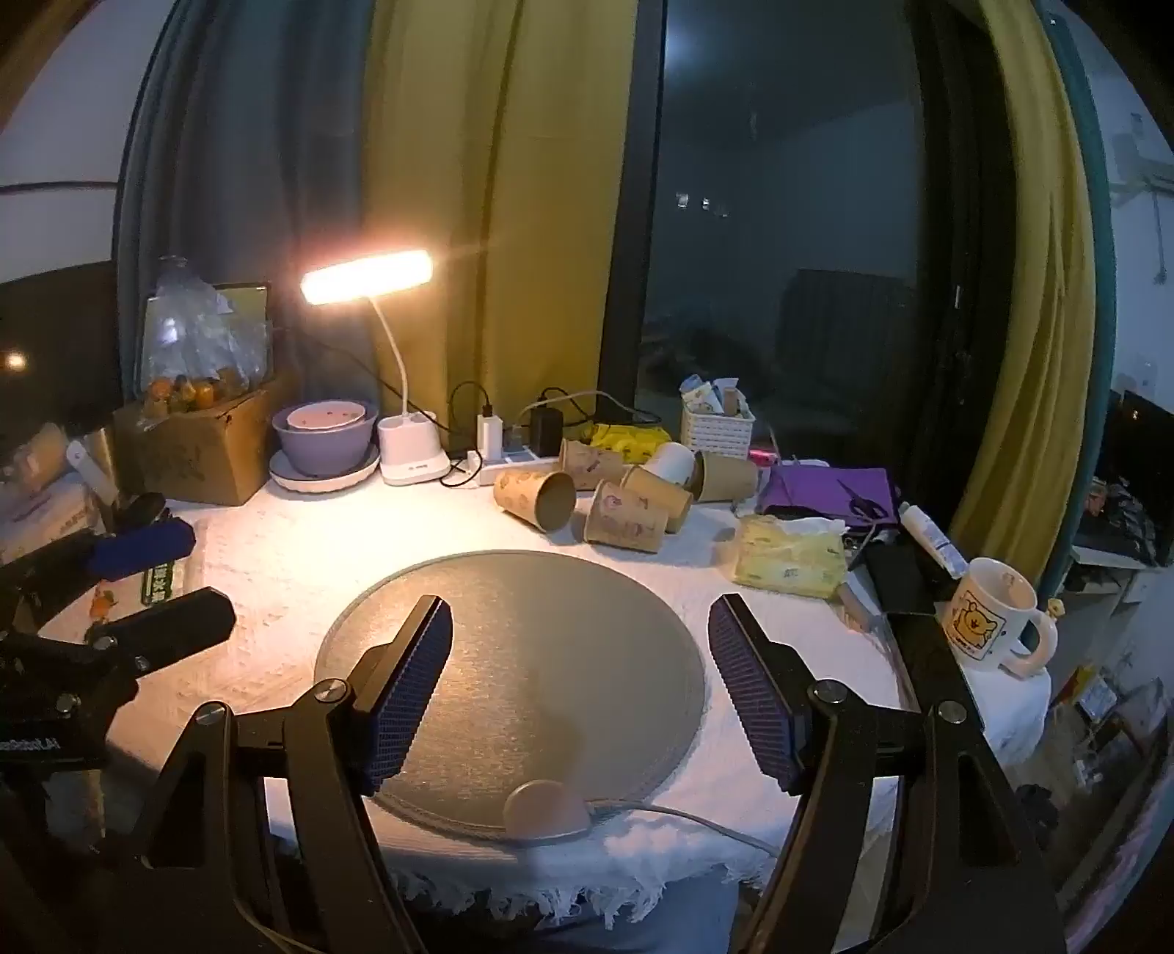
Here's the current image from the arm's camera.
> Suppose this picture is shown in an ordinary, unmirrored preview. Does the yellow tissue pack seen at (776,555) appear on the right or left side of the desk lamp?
right
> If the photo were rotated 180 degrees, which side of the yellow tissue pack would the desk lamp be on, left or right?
right
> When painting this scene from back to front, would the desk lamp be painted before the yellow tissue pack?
yes
